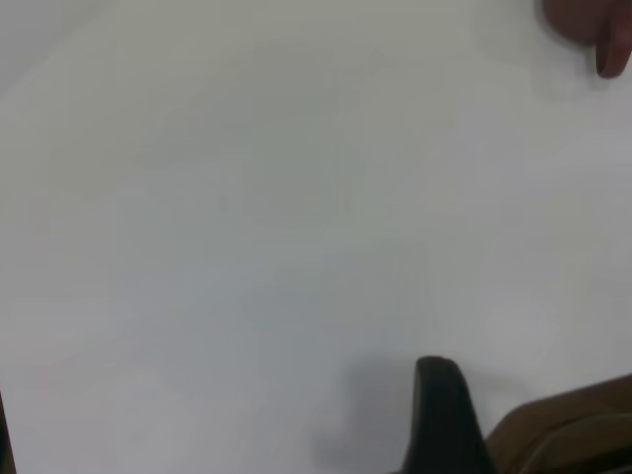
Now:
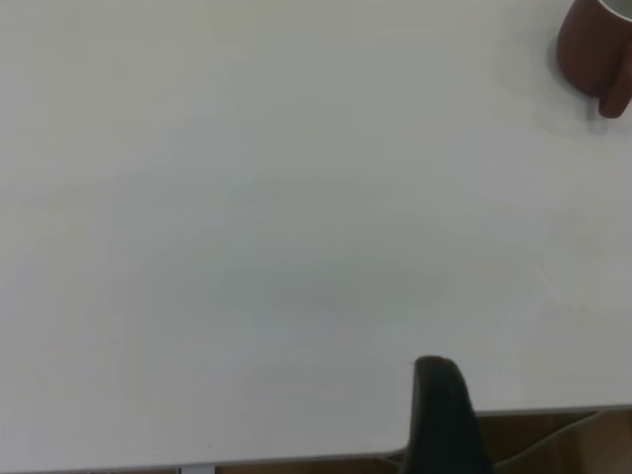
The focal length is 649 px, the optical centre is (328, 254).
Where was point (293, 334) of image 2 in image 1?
[358, 370]
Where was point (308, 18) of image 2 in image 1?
[283, 36]
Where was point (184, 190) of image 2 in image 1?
[226, 259]
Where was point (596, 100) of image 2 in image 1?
[593, 50]
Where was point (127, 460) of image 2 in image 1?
out of view
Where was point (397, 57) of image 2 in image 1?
[382, 56]
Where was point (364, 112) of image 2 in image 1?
[365, 129]
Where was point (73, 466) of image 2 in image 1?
out of view
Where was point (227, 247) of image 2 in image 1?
[280, 304]
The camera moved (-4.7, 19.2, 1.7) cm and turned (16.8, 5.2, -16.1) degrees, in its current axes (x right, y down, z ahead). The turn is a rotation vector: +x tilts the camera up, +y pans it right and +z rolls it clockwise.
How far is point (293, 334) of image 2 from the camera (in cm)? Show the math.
Same point in image 1: (358, 370)
Lens distortion: small
Without the rotation = (358, 370) rotated by (-16.8, -5.2, 16.1) degrees = (234, 577)
Parallax in y = 577 - 334 = 243 px
Pixels from centre = 577 - 254 = 323 px
Depth = (focal length * move down - pixels from centre * move ahead) / parallax = (649 * 19.2 - 323 * 1.7) / 243 = (12460.8 - 549.1) / 243 = 11911.7 / 243 = 49.0 cm
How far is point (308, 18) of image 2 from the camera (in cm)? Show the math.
Same point in image 1: (283, 36)
Lens distortion: small
Without the rotation = (283, 36) rotated by (-16.8, -5.2, 16.1) degrees = (261, 219)
Parallax in y = 219 - 18 = 201 px
Pixels from centre = 219 - 254 = -35 px
Depth = (focal length * move down - pixels from centre * move ahead) / parallax = (649 * 19.2 - (-35) * 1.7) / 201 = (12460.8 - (-59.5)) / 201 = 12520.3 / 201 = 62.3 cm
